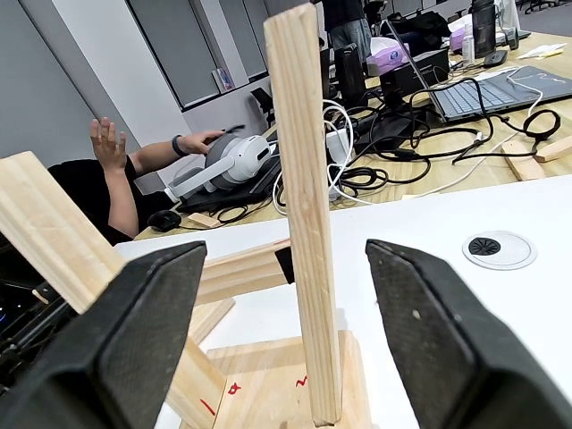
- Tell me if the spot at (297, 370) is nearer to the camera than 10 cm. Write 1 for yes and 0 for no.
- 0
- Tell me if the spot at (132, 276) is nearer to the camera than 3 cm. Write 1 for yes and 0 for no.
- 0
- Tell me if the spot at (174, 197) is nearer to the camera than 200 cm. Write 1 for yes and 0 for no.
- 1
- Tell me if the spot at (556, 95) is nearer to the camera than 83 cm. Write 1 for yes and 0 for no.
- 1
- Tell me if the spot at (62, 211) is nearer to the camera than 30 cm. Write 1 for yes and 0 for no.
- 1
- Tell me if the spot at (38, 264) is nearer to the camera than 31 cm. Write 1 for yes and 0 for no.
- 1
